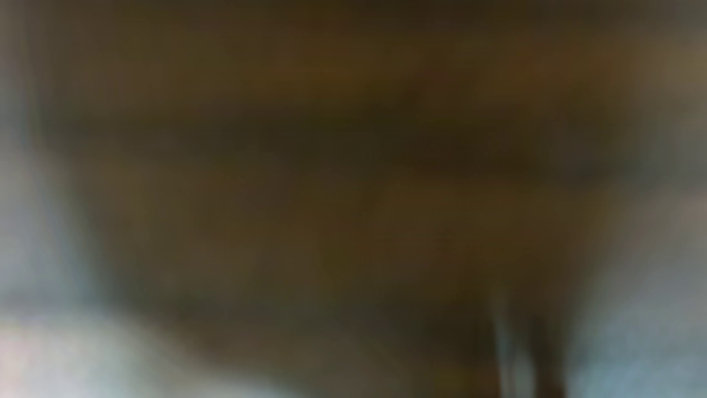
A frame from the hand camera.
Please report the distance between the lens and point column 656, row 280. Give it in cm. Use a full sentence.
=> Point column 656, row 280 has a depth from the camera of 7.7 centimetres.
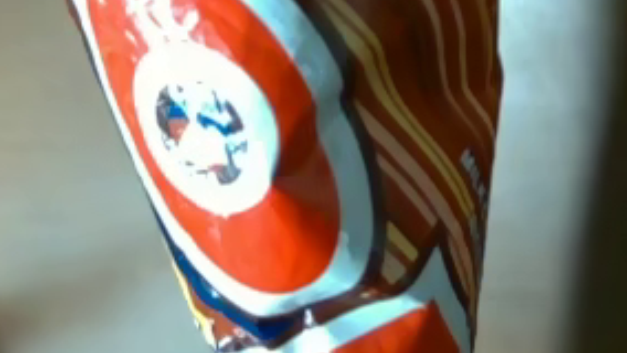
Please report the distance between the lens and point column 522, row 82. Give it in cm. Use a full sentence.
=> Point column 522, row 82 has a depth from the camera of 10.9 centimetres.
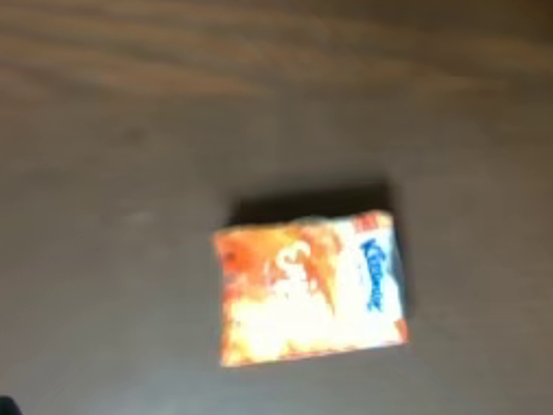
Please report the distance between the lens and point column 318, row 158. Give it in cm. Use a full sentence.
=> Point column 318, row 158 has a depth from the camera of 30.8 centimetres.
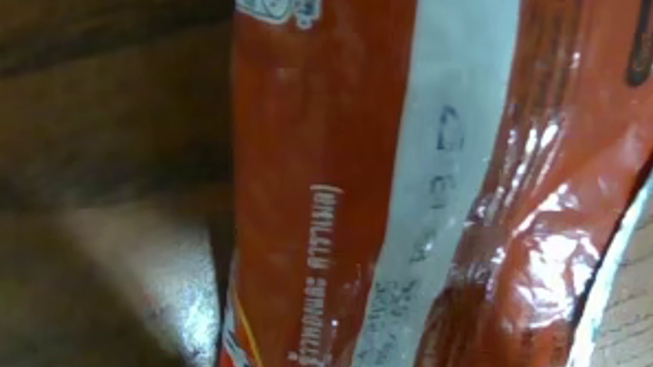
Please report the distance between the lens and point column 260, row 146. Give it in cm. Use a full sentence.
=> Point column 260, row 146 has a depth from the camera of 7.6 centimetres.
